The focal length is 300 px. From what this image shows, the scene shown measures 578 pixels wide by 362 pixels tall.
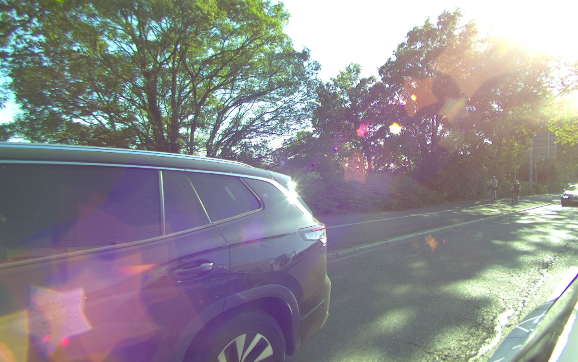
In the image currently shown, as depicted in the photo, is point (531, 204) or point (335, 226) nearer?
point (335, 226)

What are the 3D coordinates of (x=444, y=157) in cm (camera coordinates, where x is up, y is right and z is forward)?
(129, 1063, 1998)

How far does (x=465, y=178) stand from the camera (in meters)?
21.2

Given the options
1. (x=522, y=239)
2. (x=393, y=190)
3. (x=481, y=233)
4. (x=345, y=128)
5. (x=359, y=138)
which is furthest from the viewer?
(x=345, y=128)

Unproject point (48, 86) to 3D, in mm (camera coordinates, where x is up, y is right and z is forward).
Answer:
(2297, -6222, 7868)

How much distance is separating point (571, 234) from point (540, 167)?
50.0 meters

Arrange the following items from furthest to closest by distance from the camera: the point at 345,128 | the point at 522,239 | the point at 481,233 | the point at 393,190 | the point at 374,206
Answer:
1. the point at 345,128
2. the point at 393,190
3. the point at 374,206
4. the point at 481,233
5. the point at 522,239

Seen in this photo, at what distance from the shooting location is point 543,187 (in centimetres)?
3944

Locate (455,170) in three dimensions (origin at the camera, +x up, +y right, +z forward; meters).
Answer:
(0.43, 11.43, 20.11)

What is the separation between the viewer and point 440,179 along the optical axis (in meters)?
19.1

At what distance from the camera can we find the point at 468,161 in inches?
819

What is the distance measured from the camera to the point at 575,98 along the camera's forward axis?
1063 inches

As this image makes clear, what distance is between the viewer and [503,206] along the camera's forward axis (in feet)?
55.2

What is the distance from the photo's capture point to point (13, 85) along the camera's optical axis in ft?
24.2

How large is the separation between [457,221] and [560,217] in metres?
5.87

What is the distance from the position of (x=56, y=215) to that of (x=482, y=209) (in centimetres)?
1682

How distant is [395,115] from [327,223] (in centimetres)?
1396

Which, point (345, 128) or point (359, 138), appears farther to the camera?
point (345, 128)

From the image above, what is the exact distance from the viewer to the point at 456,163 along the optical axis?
20456mm

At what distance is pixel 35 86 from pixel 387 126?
735 inches

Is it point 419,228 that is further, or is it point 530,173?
point 530,173

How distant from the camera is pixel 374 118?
69.1 feet

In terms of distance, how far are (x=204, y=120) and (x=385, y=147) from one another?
13560mm
